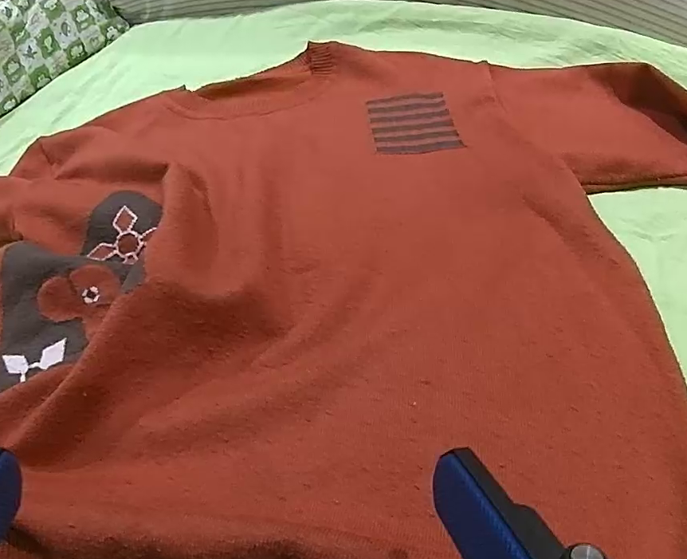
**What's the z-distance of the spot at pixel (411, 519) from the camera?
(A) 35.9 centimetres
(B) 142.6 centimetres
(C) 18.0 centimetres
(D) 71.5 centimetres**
C

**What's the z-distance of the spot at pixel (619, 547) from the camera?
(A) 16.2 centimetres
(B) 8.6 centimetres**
A

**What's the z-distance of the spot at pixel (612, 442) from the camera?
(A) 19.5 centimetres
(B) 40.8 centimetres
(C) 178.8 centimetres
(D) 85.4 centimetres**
A

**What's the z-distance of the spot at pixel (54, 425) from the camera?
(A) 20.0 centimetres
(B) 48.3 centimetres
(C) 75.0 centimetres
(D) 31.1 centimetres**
A

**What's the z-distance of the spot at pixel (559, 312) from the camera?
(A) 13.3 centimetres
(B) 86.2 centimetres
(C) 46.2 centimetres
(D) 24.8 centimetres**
D

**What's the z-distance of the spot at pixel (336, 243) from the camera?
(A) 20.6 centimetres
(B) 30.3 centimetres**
B

